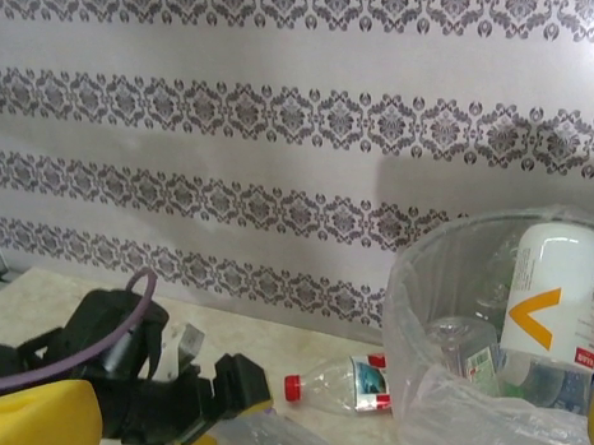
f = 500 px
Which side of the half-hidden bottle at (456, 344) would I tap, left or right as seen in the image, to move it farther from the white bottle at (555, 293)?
Right

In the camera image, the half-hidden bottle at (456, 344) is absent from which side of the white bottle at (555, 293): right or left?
Right

